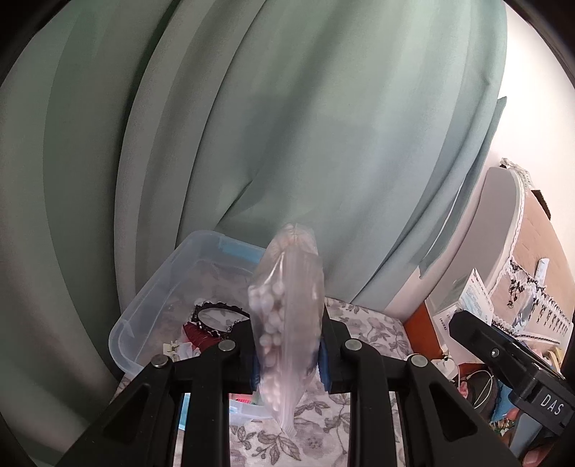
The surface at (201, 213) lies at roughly 42.1 centimetres from the camera.
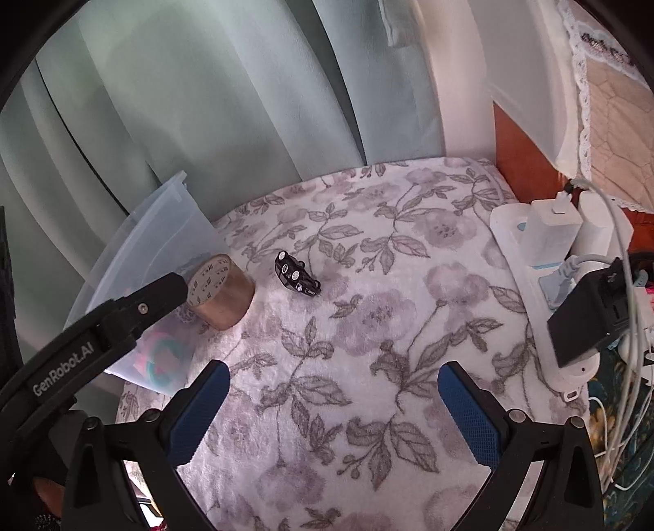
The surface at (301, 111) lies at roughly 28.2 centimetres from the camera.
